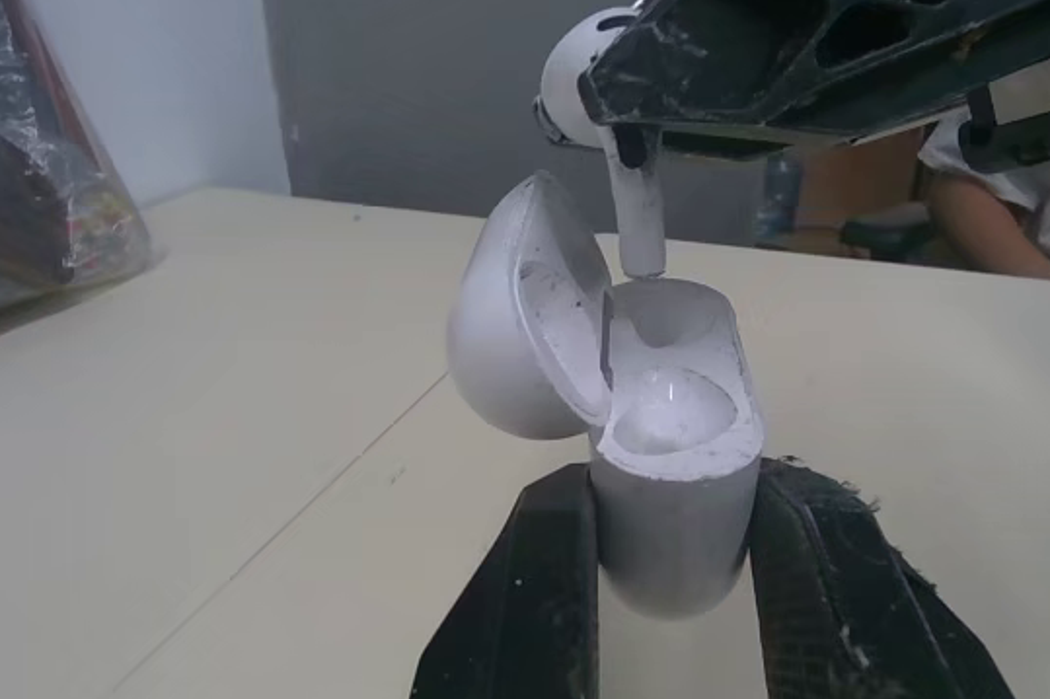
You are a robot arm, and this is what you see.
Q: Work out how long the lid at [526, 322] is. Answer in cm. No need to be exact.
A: 3 cm.
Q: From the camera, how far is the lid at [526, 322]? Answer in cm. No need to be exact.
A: 8 cm or so.
